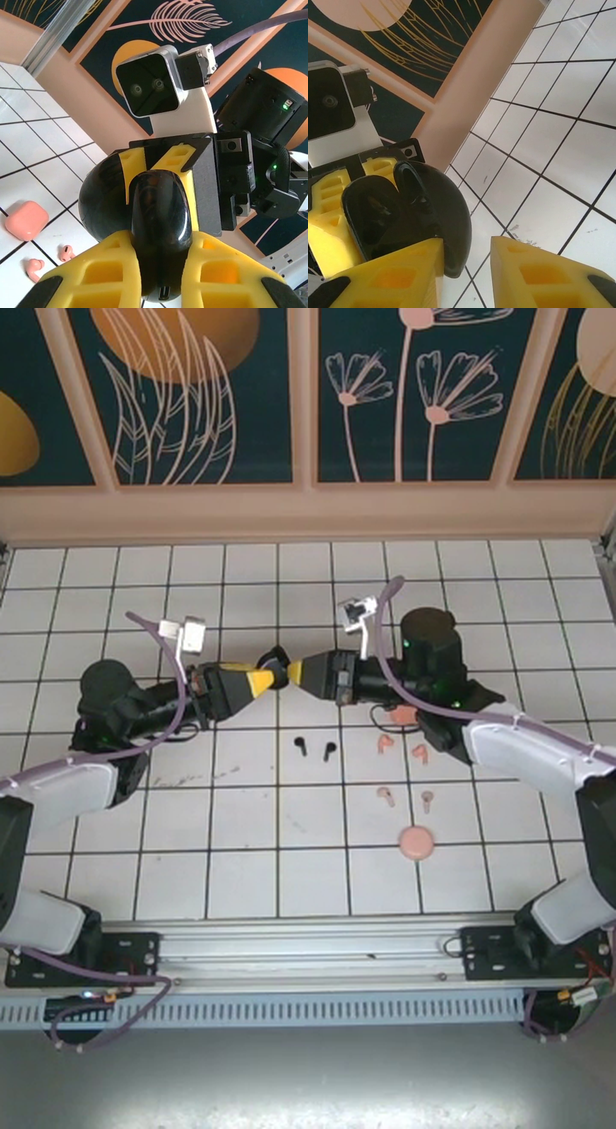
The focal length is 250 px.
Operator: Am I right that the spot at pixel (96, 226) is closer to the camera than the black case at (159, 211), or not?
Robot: No
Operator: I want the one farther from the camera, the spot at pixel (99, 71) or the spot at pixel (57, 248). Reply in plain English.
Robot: Comparing the spot at pixel (57, 248) and the spot at pixel (99, 71), the more distant object is the spot at pixel (99, 71).
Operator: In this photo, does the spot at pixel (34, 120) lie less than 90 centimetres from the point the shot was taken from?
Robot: Yes
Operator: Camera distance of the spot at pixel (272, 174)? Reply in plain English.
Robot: The range from the camera to the spot at pixel (272, 174) is 24 centimetres.
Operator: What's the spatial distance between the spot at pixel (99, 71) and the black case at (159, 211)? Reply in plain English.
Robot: The 3D distance between the spot at pixel (99, 71) and the black case at (159, 211) comes to 76 centimetres.
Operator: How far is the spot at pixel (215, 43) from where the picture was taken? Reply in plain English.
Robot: As far as I can tell, the spot at pixel (215, 43) is 69 centimetres from the camera.
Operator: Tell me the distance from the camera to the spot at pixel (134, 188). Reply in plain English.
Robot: Relative to the camera, the spot at pixel (134, 188) sits at a depth of 9 centimetres.
